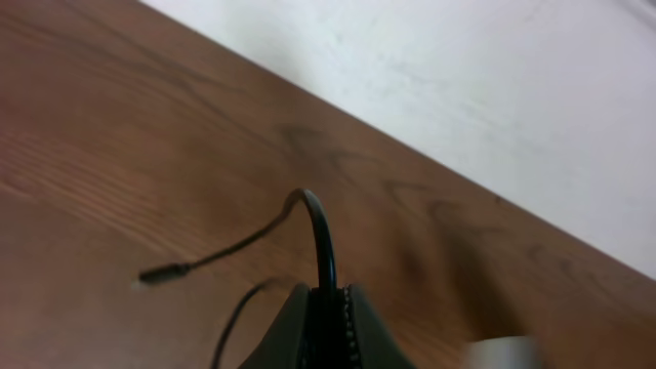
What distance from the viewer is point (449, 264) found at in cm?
58.0

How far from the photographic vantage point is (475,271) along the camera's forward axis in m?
0.595

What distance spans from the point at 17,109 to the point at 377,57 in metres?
0.492

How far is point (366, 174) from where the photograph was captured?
588 mm

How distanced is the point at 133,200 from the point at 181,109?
6.23 inches

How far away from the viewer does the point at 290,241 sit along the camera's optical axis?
0.492m

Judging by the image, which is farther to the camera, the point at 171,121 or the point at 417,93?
the point at 417,93

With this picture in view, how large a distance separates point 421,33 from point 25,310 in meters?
0.576

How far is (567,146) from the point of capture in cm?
53.3

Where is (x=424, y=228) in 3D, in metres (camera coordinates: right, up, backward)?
(0.167, -0.076, -0.590)

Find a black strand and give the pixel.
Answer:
(320, 231)

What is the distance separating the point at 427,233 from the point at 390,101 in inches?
9.39

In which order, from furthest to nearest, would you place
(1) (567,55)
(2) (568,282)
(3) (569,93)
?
(2) (568,282), (3) (569,93), (1) (567,55)

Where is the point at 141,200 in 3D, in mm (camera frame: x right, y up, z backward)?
(-250, -21, -439)

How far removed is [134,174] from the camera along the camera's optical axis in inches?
17.66

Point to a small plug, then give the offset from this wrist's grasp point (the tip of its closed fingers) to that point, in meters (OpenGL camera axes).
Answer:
(163,274), offset (-0.209, -0.079, -0.321)

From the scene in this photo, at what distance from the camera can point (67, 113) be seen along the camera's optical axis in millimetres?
446

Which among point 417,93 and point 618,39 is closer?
point 618,39

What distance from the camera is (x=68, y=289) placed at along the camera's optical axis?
0.375 meters
